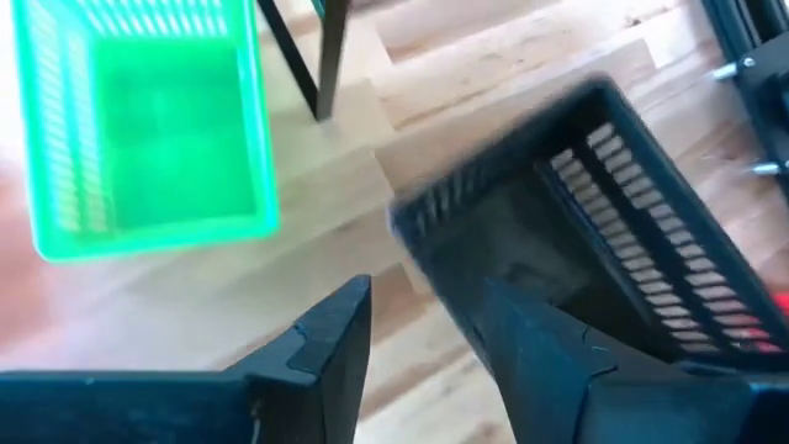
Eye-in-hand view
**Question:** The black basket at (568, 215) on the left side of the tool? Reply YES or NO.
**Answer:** NO.

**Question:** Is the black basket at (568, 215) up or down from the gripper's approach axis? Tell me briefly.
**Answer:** Move down.

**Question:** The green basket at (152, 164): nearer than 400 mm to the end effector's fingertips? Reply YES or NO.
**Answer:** YES.

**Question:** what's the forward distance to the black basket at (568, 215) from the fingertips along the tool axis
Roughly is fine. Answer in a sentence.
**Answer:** Moving straight along its axis, the tool tip reaches the level of the black basket at (568, 215) after 8 in.

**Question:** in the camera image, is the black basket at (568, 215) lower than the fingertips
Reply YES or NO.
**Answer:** NO.

